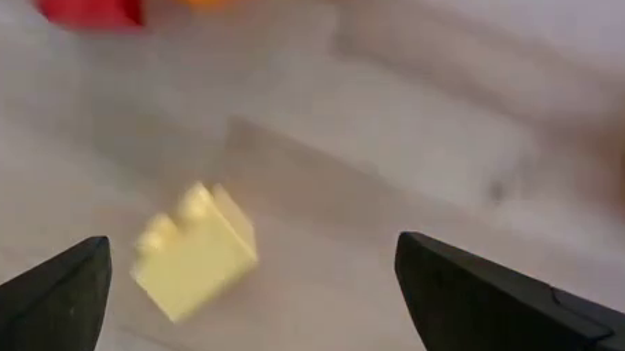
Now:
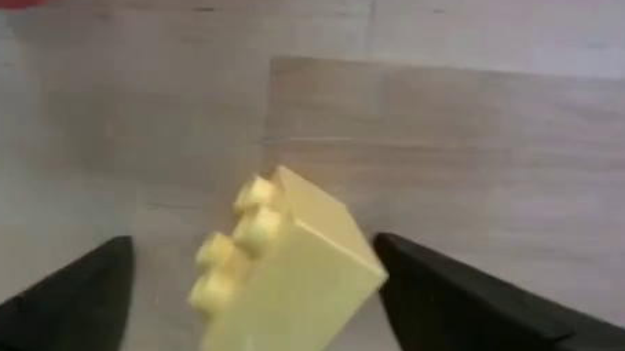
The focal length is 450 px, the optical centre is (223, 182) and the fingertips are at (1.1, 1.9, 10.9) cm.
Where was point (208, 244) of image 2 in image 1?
[158, 214]
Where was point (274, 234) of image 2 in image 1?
[200, 220]
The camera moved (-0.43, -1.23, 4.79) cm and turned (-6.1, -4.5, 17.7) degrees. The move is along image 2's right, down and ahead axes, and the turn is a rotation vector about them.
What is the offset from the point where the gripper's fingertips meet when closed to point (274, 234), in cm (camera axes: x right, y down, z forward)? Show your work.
In image 1: (200, 220)
Lens distortion: small
Corrected for the turn = (200, 220) rotated by (6.1, 4.5, -17.7) degrees = (240, 172)
Shift in y = 172 − 234 = -62 px
Pixels from centre = 172 − 182 = -10 px
Depth = (focal length × move down − pixels from centre × move ahead) / shift = (450 × (-1.23) − (-10) × 4.79) / (-62) = (-553.5 − (-47.9)) / (-62) = -505.6 / (-62) = 8.2 cm
Right of the camera = (x − centre x) × depth / focal length = (274 − 223) × 8.2 / 450 = 0.9 cm
Down from the camera = (y − centre y) × depth / focal length = (234 − 182) × 8.2 / 450 = 0.9 cm
Offset = (right, down, depth) − fingertips = (0.9, 0.9, 8.2) − (1.1, 1.9, 10.9) = (-0.2, -1.0, -2.7) cm
Between the fingers? no
